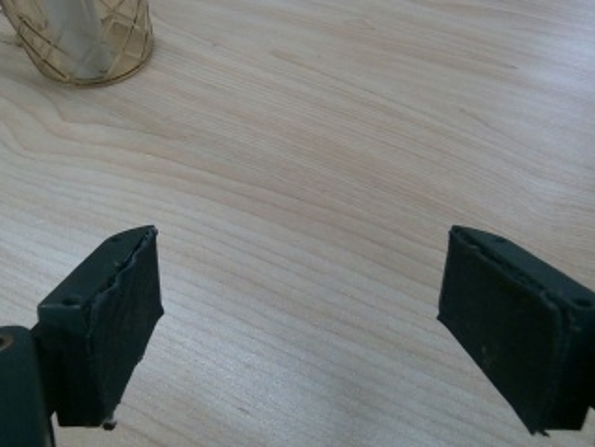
(1) Which of the two, the surface at [171, 58] or the surface at [521, 198], is further from the camera?
[A] the surface at [521, 198]
[B] the surface at [171, 58]
Solution: [B]
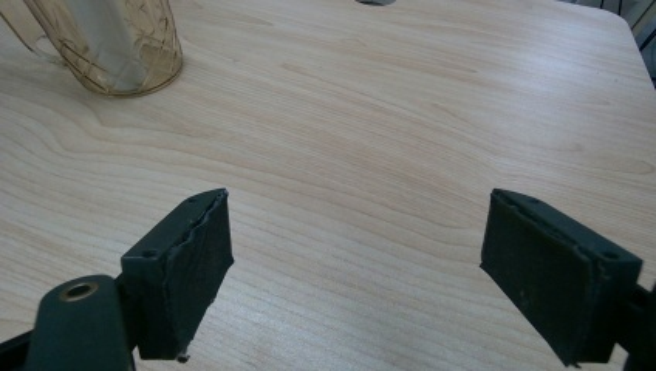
(2) Which of the two, the surface at [228, 40] or the surface at [568, 138], is further from the camera?
[A] the surface at [228, 40]
[B] the surface at [568, 138]
Solution: [A]
